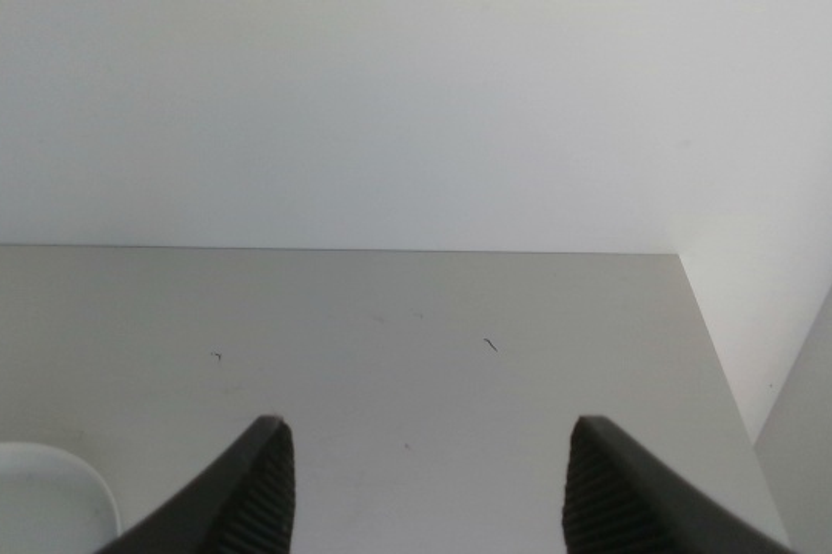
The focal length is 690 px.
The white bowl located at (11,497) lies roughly 43 cm from the fingertips.
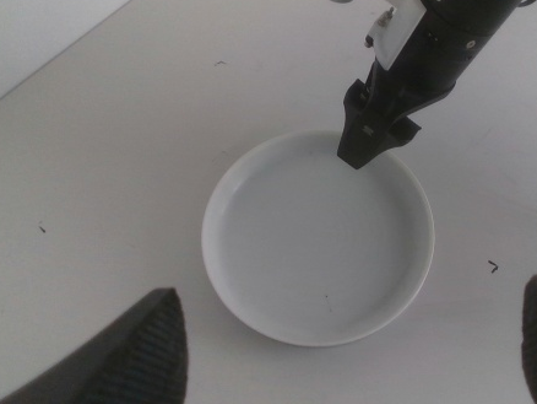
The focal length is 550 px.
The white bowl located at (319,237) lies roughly 36 cm from the fingertips.
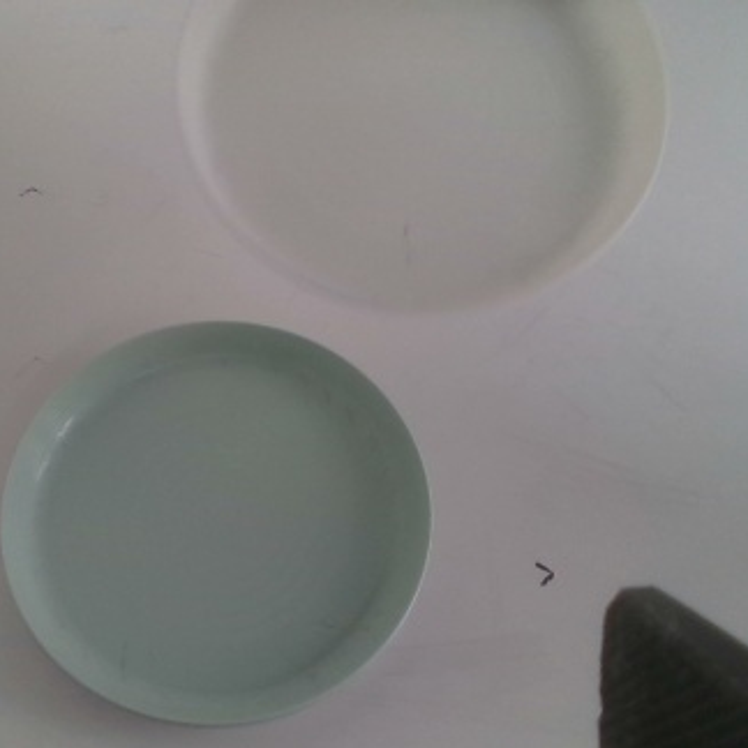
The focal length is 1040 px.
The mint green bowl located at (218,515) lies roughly 36 cm from the fingertips.
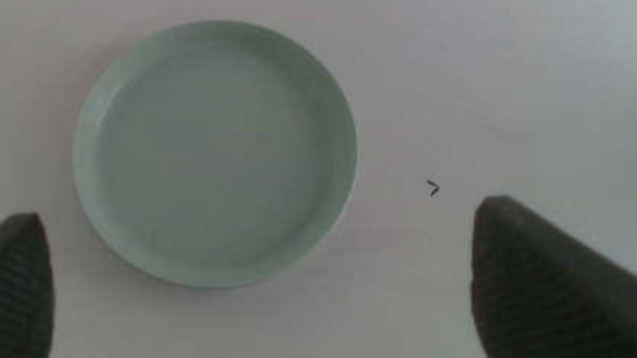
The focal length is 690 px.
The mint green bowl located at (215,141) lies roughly 37 cm from the fingertips.
